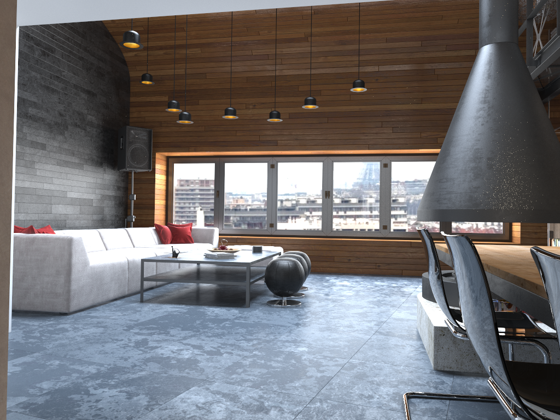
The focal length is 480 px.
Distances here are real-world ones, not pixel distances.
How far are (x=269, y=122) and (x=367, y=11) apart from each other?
2251 millimetres

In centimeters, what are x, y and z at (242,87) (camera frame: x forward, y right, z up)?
(808, -62, 202)

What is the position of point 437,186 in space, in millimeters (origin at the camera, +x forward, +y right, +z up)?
(3609, 1174, 165)

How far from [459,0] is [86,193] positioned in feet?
19.6

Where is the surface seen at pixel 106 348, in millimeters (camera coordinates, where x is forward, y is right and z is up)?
(3136, -1119, -899)

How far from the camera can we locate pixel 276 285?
468 cm

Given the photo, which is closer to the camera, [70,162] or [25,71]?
[25,71]

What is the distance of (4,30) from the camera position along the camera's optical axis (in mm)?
1777

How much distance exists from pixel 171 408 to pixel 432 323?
1.57m

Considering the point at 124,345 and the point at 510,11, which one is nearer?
the point at 124,345

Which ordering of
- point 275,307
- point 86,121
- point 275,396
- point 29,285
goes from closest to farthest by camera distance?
point 275,396 < point 29,285 < point 275,307 < point 86,121

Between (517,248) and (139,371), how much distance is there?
2.09m

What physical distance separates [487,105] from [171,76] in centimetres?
604

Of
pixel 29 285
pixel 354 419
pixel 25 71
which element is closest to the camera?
pixel 354 419

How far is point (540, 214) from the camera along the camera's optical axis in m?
3.16

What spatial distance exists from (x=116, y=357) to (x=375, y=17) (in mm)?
5997

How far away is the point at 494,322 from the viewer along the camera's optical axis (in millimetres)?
1057

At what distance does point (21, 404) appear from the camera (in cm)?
218

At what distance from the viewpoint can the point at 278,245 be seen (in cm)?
790

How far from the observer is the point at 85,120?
23.5ft

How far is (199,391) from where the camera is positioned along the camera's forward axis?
2374 mm

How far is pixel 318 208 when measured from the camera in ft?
27.1

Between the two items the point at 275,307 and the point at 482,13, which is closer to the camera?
the point at 482,13
